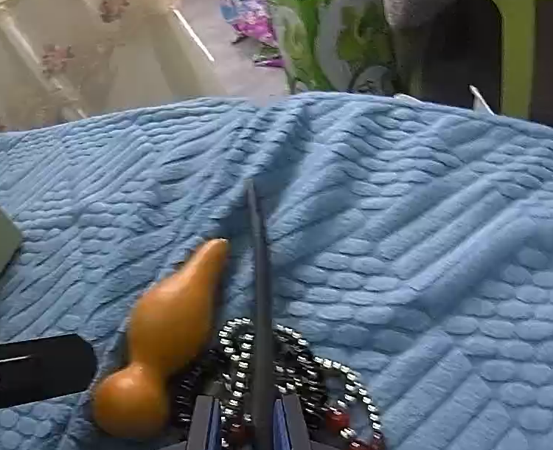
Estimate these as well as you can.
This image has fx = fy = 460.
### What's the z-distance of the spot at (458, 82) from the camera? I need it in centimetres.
68.7 cm

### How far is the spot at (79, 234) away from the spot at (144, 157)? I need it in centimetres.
6.5 cm

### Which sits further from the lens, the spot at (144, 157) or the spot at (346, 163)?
the spot at (144, 157)

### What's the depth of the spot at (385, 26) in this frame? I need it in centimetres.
69.8 cm

